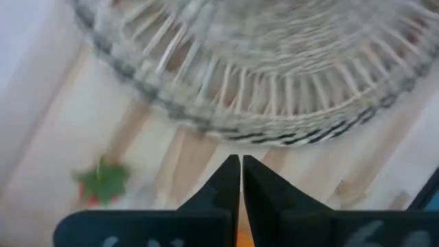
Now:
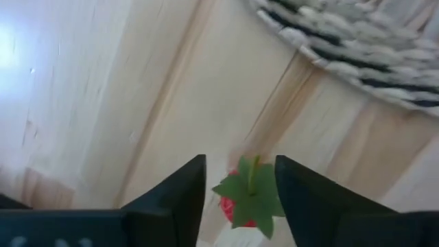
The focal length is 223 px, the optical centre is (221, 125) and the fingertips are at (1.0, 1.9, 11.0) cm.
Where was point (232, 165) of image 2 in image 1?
[95, 163]
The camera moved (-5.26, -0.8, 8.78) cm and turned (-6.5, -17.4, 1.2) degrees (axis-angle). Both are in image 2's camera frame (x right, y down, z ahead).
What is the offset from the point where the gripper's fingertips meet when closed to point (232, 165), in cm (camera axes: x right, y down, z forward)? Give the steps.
Match in image 1: (95, 163)
Lens distortion: small
Corrected for the turn = (95, 163) rotated by (6.5, 17.4, -1.2) degrees = (175, 136)
Disparity in x = 175 − 232 = -57 px
Pixels from centre = 175 − 221 = -46 px
Depth = (focal length × move right − pixels from centre × move ahead) / disparity = (223 × (-5.26) − (-46) × 8.78) / (-57) = (-1172.98 − (-403.88)) / (-57) = -769.1 / (-57) = 13.5 cm
Right of the camera = (x − centre x) × depth / focal length = (232 − 221) × 13.5 / 223 = 0.7 cm
Down from the camera = (y − centre y) × depth / focal length = (165 − 125) × 13.5 / 223 = 2.4 cm
Offset = (right, down, depth) − fingertips = (0.7, 2.4, 13.5) − (1.0, 1.9, 11.0) = (-0.3, 0.5, 2.5) cm
Between the fingers? no
